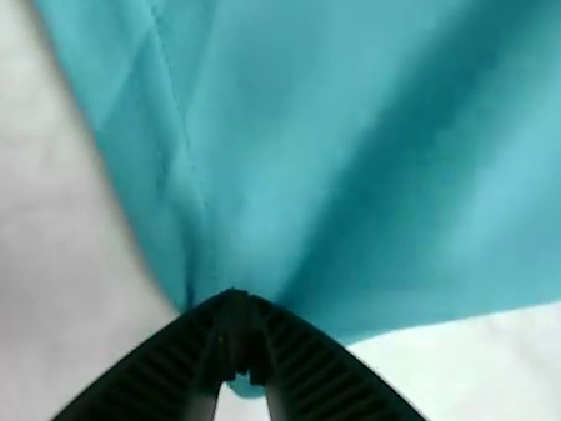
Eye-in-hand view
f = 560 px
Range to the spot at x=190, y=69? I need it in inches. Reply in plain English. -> The camera is separated from the spot at x=190, y=69 by 5 inches.
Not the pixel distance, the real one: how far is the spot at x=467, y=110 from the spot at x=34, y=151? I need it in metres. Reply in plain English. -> The straight-line distance between the spot at x=467, y=110 and the spot at x=34, y=151 is 0.09 metres.
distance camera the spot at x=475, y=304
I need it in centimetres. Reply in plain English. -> In this image, the depth of the spot at x=475, y=304 is roughly 13 centimetres.
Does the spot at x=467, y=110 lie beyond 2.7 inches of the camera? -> yes
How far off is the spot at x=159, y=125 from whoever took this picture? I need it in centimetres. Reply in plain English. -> The spot at x=159, y=125 appears at a camera distance of 12 centimetres.
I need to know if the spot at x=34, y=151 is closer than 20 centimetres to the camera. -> yes
